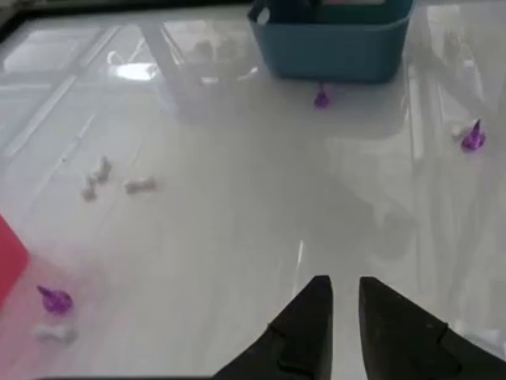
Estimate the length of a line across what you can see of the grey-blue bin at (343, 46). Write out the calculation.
Physical span ~ 13.6 cm
Opposite edges: (256, 40), (403, 40)
Apparent span = 403 - 256 = 147 px
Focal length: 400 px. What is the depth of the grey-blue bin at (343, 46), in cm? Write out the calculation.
Distance = focal length * physical span / apparent span = 400 * 13.6 / 147 = 37.0 cm
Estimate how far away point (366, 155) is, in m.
0.328
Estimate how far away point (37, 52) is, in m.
0.508
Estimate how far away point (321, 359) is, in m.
0.065
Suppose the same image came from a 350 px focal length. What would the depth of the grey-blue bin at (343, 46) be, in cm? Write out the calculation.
Distance = focal length * physical span / apparent span = 350 * 13.6 / 147 = 32.4 cm
